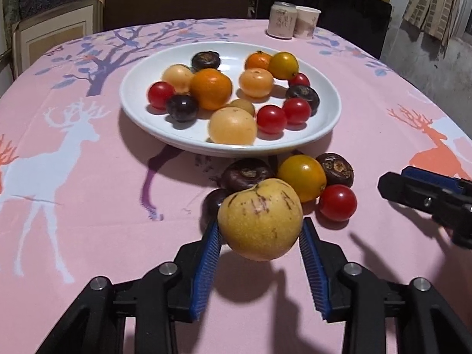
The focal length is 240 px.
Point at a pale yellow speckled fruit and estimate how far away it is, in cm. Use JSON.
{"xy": [259, 220], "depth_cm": 10.1}
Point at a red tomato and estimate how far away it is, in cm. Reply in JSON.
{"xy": [337, 201], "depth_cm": 16.9}
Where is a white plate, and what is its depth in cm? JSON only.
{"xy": [178, 138], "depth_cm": 17.0}
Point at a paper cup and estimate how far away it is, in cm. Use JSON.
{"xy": [306, 16], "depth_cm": 50.3}
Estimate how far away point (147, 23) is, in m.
1.029
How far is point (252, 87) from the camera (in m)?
0.265
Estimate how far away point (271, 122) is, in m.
0.221
